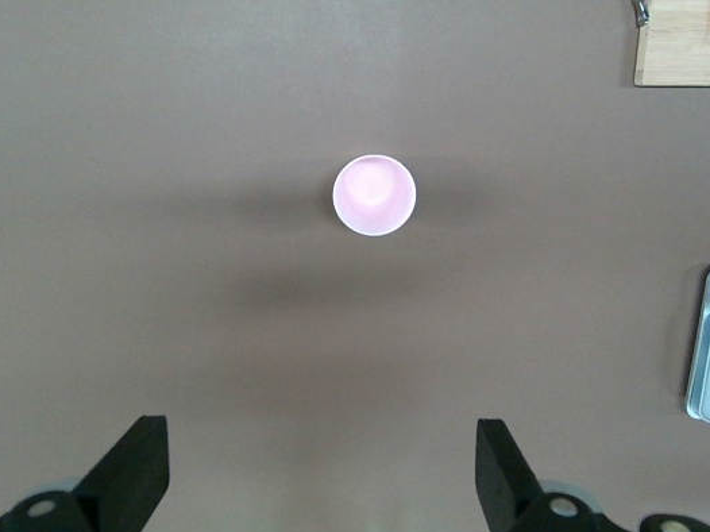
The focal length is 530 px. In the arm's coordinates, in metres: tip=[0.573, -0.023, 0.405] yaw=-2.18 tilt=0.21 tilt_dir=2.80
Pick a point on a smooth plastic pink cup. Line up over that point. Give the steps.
Smooth plastic pink cup: at (373, 189)
Spot straight below the gripper: (326, 182)
Offset right in the picture ≈ 0.051 m
Offset up in the picture ≈ -0.008 m
Picture right, in the arm's axes = (cos(yaw), sin(yaw)) = (cos(-2.18), sin(-2.18)) = (-0.572, -0.820)
Picture up, in the arm's axes = (-sin(yaw), cos(yaw)) = (0.820, -0.572)
Move = offset right × picture right + offset up × picture up = 0.051 × (-0.572, -0.820) + (-0.008) × (0.820, -0.572) = (-0.036, -0.037) m
New position = tip + move = (0.573, -0.023) + (-0.036, -0.037) = (0.537, -0.060) m
Length of the move = √((-0.036)² + (-0.037)²) = 0.052 m
Lined up already (within 0.02 m)? 0.052 ≥ 0.02, so no
